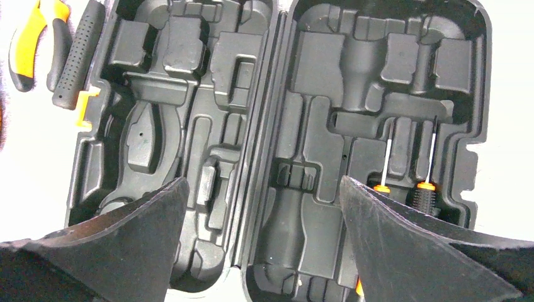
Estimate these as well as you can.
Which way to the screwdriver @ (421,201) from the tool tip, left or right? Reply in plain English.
Looks like right.
